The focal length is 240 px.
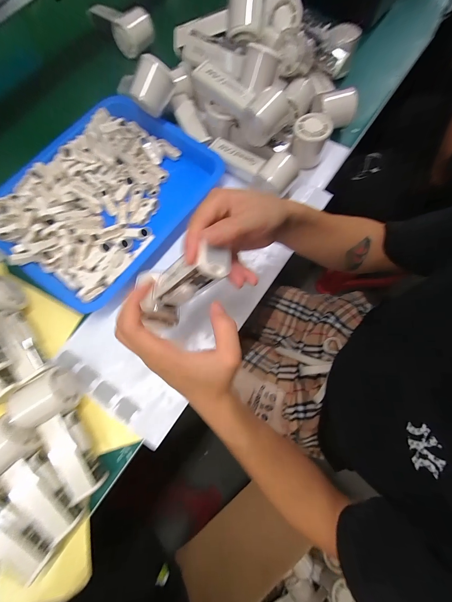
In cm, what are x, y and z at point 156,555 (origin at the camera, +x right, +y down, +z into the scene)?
(-18.0, 66.0, 63.1)

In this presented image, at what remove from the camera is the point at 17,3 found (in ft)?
1.933

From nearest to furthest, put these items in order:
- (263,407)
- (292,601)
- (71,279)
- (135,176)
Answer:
(71,279) → (135,176) → (263,407) → (292,601)

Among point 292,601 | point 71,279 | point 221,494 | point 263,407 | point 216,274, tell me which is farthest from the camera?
point 221,494

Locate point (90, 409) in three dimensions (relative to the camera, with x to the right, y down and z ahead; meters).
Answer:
(-0.186, 0.148, 0.334)

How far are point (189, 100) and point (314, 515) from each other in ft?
2.059

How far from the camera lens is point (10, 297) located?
0.336 metres

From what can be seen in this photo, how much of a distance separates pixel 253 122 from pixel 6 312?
0.439m

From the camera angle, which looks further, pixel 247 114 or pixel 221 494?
pixel 221 494

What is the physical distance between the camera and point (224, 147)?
0.406 meters

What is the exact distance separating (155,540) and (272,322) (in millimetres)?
680

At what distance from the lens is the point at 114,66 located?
0.525 m

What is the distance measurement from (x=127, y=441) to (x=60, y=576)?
158 mm

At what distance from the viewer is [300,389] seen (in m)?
0.492

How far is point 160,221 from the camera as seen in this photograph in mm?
393

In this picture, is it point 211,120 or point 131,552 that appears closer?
point 211,120

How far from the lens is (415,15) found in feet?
1.818

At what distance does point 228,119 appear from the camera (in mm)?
398

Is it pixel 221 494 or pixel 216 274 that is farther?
pixel 221 494

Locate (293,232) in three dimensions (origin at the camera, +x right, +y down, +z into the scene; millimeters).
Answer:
(80, -81, 287)

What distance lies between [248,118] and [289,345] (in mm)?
424

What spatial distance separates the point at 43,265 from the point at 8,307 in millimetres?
71

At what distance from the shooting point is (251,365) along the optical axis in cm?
52.8
